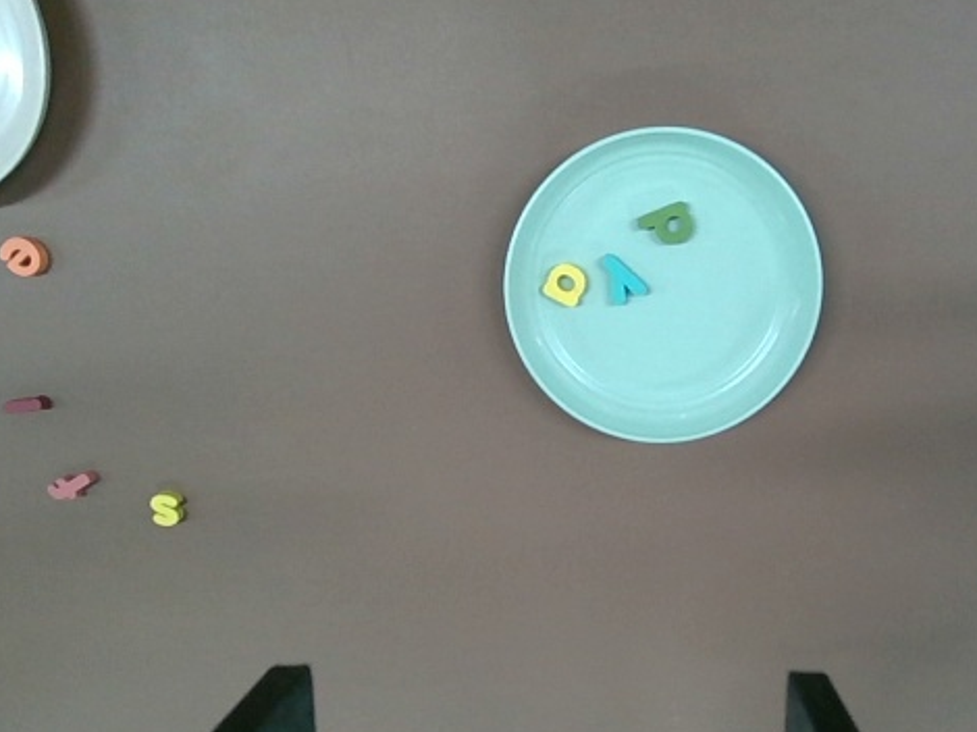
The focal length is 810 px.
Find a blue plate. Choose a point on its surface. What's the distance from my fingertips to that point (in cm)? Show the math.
Where the fingertips would meet: at (557, 689), depth ≈ 16.4 cm
Blue plate: at (684, 331), depth ≈ 53.2 cm
Forward = object depth - fingertip depth = 53.2 - 16.4 = 36.8 cm
Right of the fingertips ≈ 6.0 cm
Down from the fingertips ≈ -10.2 cm
Total distance = sqrt(forward^2 + right^2 + down^2) = sqrt(36.8^2 + 6.0^2 + (-10.2)^2) = 38.7 cm
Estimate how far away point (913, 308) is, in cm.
52.5
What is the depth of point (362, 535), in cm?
58.7
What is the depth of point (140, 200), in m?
0.524
